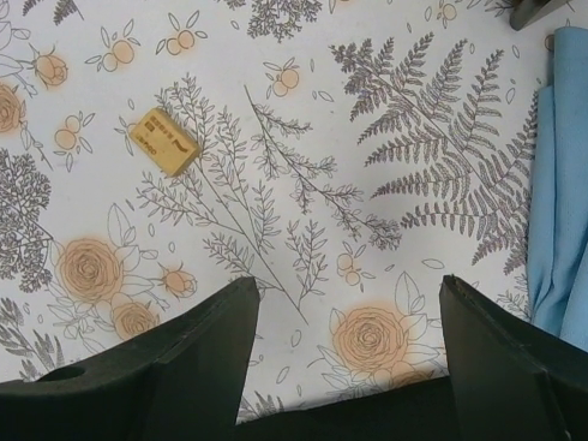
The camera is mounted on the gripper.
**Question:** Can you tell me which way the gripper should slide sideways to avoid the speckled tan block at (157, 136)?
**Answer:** Right.

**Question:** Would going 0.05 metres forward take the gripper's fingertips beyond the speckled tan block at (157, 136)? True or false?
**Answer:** False.

